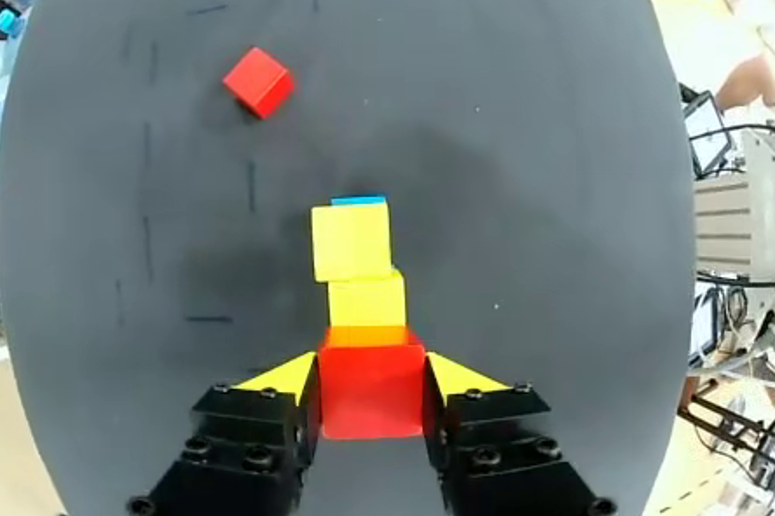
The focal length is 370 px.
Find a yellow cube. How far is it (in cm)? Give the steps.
Pixel: (349, 232)
Opposite edges: (312, 244), (387, 239)
Apparent span = √((387 − 312)² + (244 − 239)²) = 75 px
True span ≈ 3.0 cm
Depth = focal length × true span ÷ apparent span = 370 × 3.0 ÷ 75 = 14.8 cm
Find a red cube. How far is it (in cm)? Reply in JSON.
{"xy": [260, 81], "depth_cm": 20.7}
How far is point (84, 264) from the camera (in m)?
0.23
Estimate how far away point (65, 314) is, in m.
0.22
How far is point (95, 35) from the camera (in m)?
0.23
